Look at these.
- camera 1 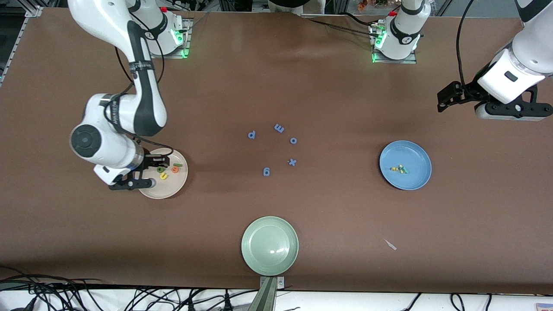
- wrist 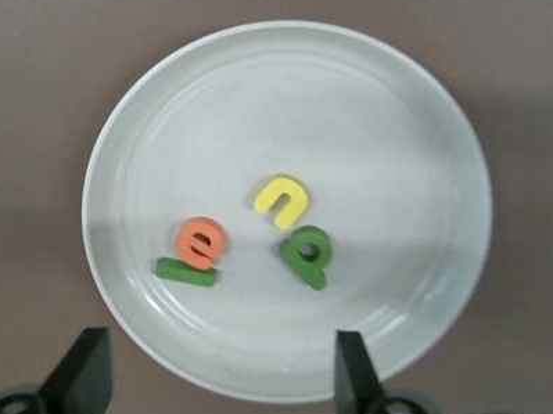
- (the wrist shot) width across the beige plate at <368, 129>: 0.198 m
